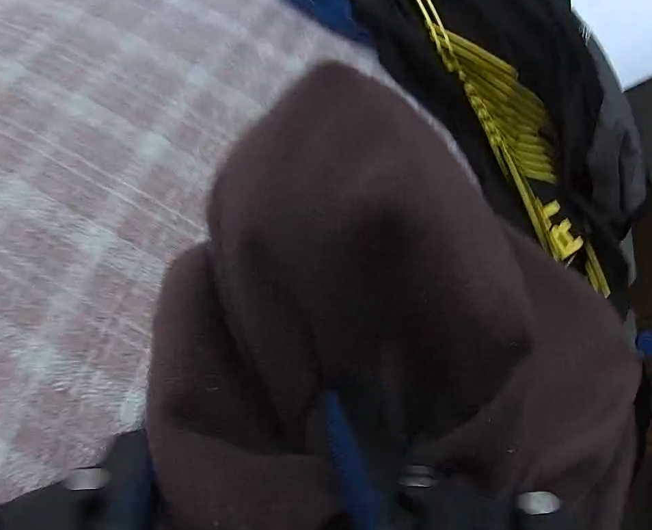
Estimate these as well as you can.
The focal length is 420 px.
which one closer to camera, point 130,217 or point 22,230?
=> point 22,230
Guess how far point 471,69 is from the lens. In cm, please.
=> 24.5 centimeters
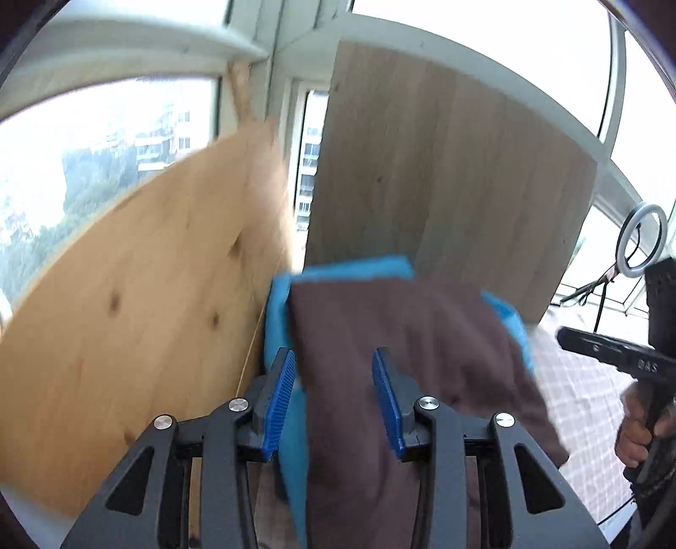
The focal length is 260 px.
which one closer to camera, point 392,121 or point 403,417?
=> point 403,417
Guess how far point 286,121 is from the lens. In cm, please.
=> 33.9 centimeters
